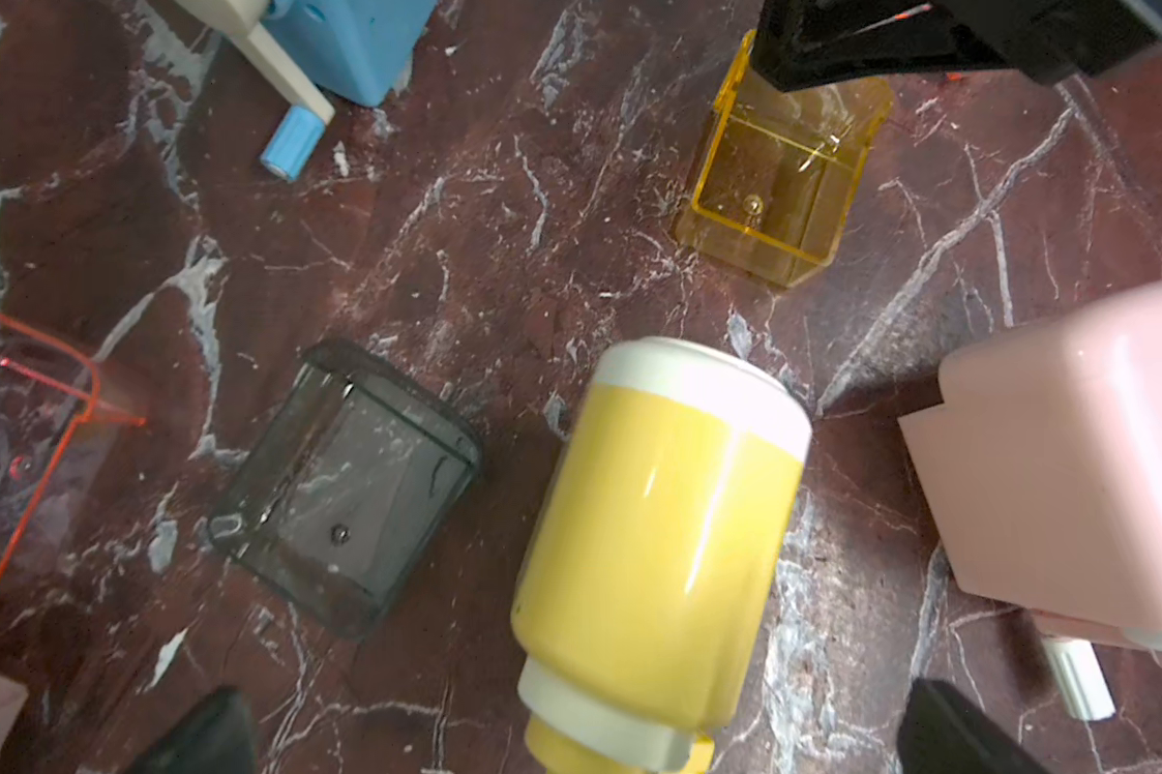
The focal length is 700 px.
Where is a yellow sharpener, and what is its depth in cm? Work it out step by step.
Location: (661, 548)
Endpoints: (524, 561), (759, 628)
Span in pixels = sqrt((759 - 524)^2 + (628 - 561)^2) = 244 px
Real span ≈ 4.6 cm
Distance from the camera = focal length * real span / span in pixels = 700 * 4.6 / 244 = 13.2 cm
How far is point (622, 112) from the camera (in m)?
0.238
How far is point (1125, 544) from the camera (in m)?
0.144
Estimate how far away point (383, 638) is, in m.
0.195
